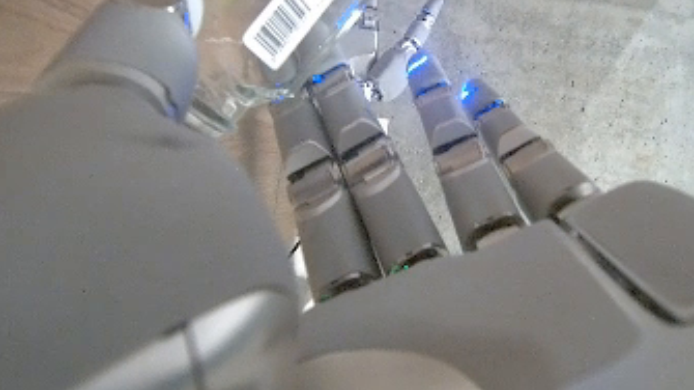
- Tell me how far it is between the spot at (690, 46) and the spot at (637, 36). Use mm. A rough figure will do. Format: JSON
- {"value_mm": 127}
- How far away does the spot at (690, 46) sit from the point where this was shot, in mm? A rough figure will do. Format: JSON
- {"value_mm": 915}
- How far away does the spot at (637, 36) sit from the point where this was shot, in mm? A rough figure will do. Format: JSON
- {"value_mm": 921}
